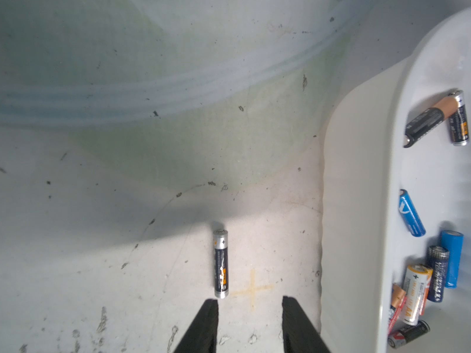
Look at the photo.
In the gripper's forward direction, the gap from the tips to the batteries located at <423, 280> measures 5 cm.
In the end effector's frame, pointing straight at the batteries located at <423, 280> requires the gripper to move down.
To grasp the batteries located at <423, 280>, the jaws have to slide right.
